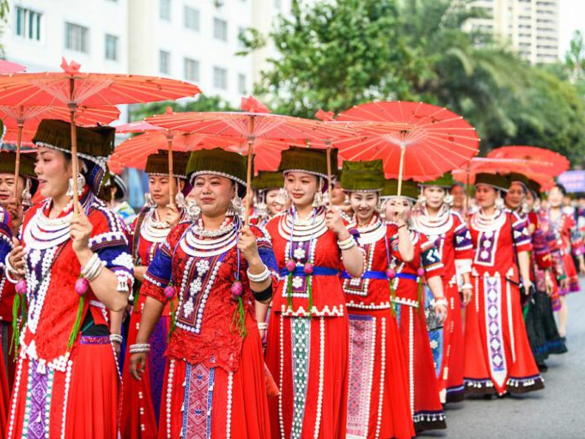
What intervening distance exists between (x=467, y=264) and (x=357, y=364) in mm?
2264

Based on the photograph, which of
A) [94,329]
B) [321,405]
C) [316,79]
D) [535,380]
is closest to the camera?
[94,329]

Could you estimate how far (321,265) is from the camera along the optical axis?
650 centimetres

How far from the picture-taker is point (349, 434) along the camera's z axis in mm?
7269

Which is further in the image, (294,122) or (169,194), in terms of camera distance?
(169,194)

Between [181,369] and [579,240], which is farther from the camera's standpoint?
[579,240]

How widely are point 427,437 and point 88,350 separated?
4198 millimetres

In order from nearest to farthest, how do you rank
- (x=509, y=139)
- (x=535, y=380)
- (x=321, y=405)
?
(x=321, y=405) < (x=535, y=380) < (x=509, y=139)

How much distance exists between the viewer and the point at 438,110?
288 inches

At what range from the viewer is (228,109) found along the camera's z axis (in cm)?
3209

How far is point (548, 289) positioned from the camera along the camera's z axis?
12.0m

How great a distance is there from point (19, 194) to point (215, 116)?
6.99 feet

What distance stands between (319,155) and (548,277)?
6.22m

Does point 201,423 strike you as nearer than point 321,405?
Yes

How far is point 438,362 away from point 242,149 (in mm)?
2725

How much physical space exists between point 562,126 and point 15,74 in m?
35.5

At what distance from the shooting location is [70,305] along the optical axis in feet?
15.3

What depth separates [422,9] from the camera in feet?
94.9

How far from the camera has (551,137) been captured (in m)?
40.4

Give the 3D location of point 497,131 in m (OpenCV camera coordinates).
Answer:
(7.10, -3.03, 33.56)

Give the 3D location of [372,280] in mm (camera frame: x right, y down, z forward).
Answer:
(611, 466, 7422)

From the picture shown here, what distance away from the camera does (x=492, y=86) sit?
30747 mm

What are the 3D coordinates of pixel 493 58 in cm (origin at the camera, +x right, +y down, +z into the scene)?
(615, -492, 2972)
